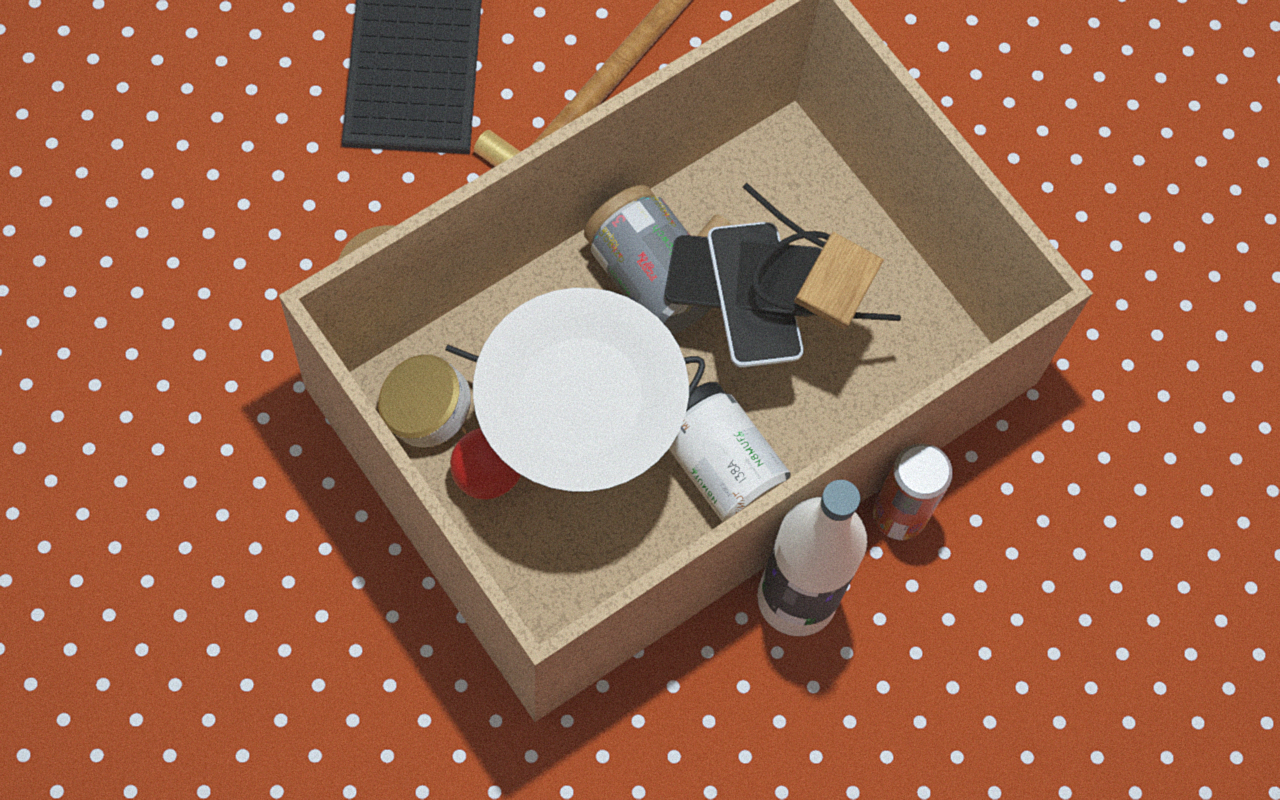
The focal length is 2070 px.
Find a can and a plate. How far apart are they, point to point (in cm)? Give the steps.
Can: at (424, 400), depth ~ 195.8 cm
Plate: at (580, 389), depth ~ 187.4 cm
Offset across the image ~ 15.0 cm
Depth offset = 195.8 - 187.4 = 8.4 cm
Total distance = sqrt(offset across the image**2 + depth offset**2) = sqrt(15.0**2 + 8.4**2) = 17.2 cm
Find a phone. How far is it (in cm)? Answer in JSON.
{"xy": [774, 275], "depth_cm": 195.4}
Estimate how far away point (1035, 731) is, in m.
1.926
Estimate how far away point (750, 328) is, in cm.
194.2
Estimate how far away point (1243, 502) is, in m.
2.018
